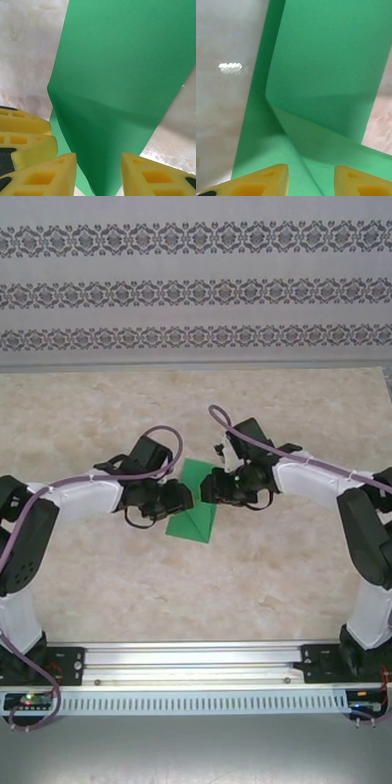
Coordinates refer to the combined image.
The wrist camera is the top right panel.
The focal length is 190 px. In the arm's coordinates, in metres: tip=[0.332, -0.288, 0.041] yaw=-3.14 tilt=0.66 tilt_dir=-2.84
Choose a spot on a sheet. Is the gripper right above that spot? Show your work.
Sheet: at (332, 61)
Spot straight below the gripper: (289, 153)
Error right in the image ≈ 0.032 m
Error up in the image ≈ 0.054 m
Image right, in the arm's axes = (cos(yaw), sin(yaw)) = (cos(-3.14), sin(-3.14)) = (-1.000, -0.002)
Image up, in the arm's axes = (-sin(yaw), cos(yaw)) = (0.002, -1.000)
Move = error right * image right + error up * image up = 0.032 * (-1.000, -0.002) + 0.054 * (0.002, -1.000) = (-0.032, -0.054) m
New position = tip + move = (0.332, -0.288) + (-0.032, -0.054) = (0.300, -0.342) m
Length of the move = sqrt((-0.032)^2 + (-0.054)^2) = 0.063 m
Lined up (within 0.02 m)? 0.063 >= 0.02, so no
